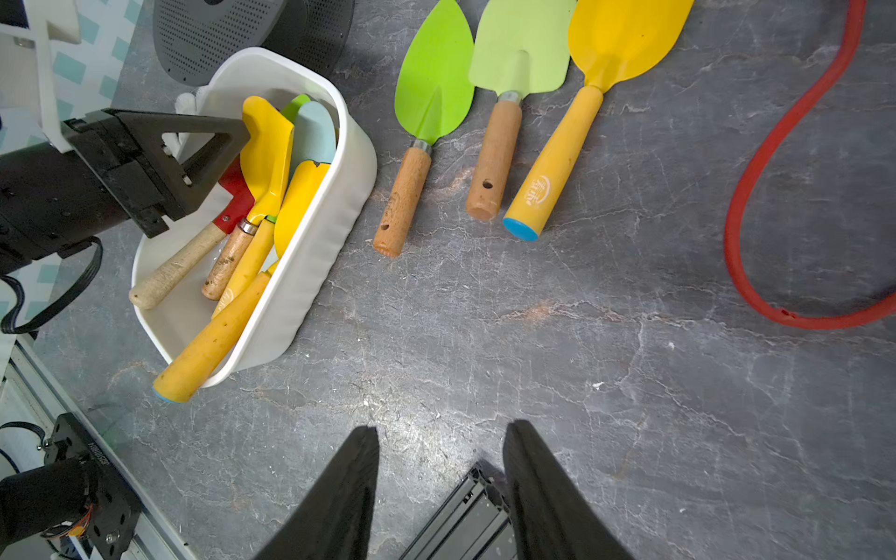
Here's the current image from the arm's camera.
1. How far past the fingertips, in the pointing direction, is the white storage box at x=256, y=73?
~25.1 cm.
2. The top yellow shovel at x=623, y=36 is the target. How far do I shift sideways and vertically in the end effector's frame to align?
Right: 12.1 cm, then up: 12.6 cm.
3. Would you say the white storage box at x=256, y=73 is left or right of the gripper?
Left.
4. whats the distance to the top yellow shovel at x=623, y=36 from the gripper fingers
~26.0 cm.
